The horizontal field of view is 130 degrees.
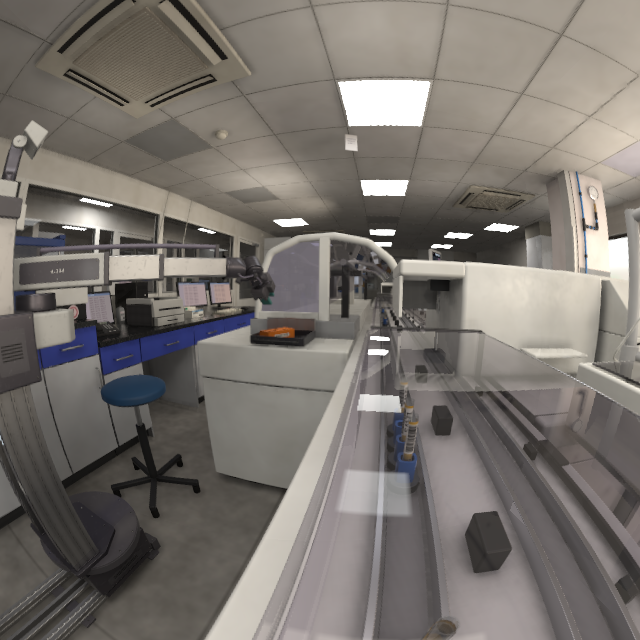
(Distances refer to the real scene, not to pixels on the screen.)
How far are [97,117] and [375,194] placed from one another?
130.71 inches

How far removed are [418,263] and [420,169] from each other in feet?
8.02

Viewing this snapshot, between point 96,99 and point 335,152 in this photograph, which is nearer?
point 96,99

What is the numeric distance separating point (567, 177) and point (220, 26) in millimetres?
3089

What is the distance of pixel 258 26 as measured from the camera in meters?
0.79

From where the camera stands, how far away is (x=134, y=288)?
2.31 metres

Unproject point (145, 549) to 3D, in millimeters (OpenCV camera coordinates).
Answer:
(-667, 877, 669)

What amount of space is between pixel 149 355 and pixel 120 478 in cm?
84.8

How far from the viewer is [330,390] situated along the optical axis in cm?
113.9

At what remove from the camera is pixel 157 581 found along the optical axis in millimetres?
598

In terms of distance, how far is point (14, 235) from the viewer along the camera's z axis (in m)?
0.35

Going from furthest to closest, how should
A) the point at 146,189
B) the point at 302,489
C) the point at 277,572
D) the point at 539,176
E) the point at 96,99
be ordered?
1. the point at 146,189
2. the point at 539,176
3. the point at 96,99
4. the point at 302,489
5. the point at 277,572

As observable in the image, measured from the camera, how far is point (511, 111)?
123.8 centimetres

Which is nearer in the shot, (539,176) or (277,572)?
(277,572)

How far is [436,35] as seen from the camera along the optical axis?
77.9 cm

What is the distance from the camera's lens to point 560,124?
1.14 metres

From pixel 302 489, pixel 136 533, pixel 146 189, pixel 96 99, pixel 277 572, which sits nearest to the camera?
pixel 277 572

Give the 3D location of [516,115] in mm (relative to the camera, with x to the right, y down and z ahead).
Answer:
(1386, -1442, 1261)

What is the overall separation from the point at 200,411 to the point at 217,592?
67.50 inches

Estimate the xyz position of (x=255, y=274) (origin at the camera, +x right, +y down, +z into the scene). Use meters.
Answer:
(-0.216, -0.152, 0.917)

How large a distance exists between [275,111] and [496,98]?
153.5 centimetres

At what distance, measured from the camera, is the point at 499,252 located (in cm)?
633.1

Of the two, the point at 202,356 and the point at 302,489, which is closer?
the point at 302,489
